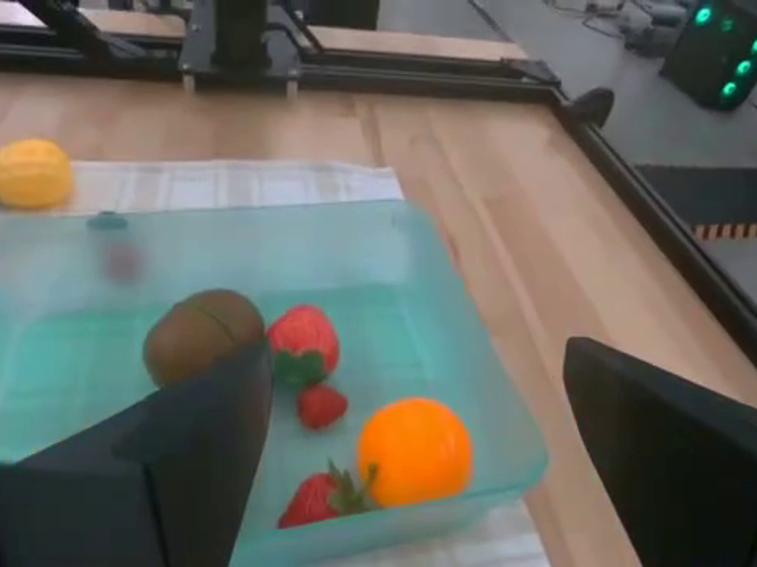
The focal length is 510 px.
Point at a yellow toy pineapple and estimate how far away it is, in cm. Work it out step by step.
Pixel: (24, 175)
Edges: (10, 144), (10, 207)
Apparent span = 207 - 144 = 63 px
Real span ≈ 4.3 cm
Depth = focal length × real span / apparent span = 510 × 4.3 / 63 = 34.8 cm
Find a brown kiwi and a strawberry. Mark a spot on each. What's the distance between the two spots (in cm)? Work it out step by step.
Brown kiwi: pixel (210, 325), depth ≈ 26.4 cm
Strawberry: pixel (322, 403), depth ≈ 27.3 cm
Offset in the image plane ≈ 7.1 cm
Depth offset = 27.3 - 26.4 = 0.9 cm
Straight-line distance = √(offset in the image plane² + depth offset²) = √(7.1² + 0.9²) = 7.2 cm
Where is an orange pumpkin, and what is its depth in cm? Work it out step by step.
Pixel: (413, 438)
Edges: (358, 461), (471, 439)
Apparent span = √((471 - 358)² + (461 - 439)²) = 115 px
Real span ≈ 5.5 cm
Depth = focal length × real span / apparent span = 510 × 5.5 / 115 = 24.4 cm
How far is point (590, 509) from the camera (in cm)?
27.5
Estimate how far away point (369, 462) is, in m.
0.24
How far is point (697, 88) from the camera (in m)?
2.98
